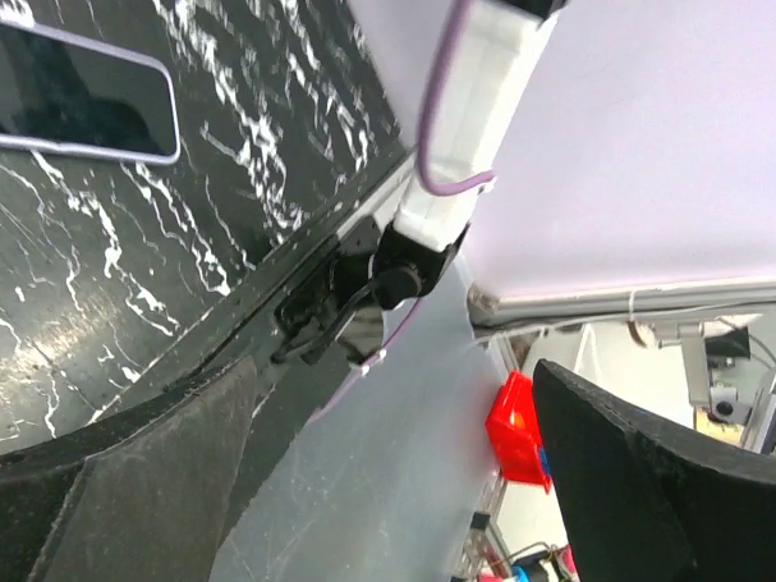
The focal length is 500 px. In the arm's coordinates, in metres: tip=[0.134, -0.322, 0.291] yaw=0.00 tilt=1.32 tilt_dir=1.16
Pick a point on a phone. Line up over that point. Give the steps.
Phone: at (78, 95)
Where the gripper would land: (7, 392)
Offset right in the picture: about 0.006 m
Offset up in the picture: about 0.196 m
Picture right, in the arm's axes = (cos(yaw), sin(yaw)) = (cos(0.00), sin(0.00)) = (1.000, 0.000)
Picture up, in the arm's axes = (-sin(yaw), cos(yaw)) = (0.000, 1.000)
Move = offset right * picture right + offset up * picture up = 0.006 * (1.000, 0.000) + 0.196 * (0.000, 1.000) = (0.006, 0.196) m
Target = tip + move = (0.134, -0.322) + (0.006, 0.196) = (0.140, -0.126) m
Distance to move = sqrt(0.006^2 + 0.196^2) = 0.196 m
Lined up already (within 0.02 m)? 0.196 >= 0.02, so no
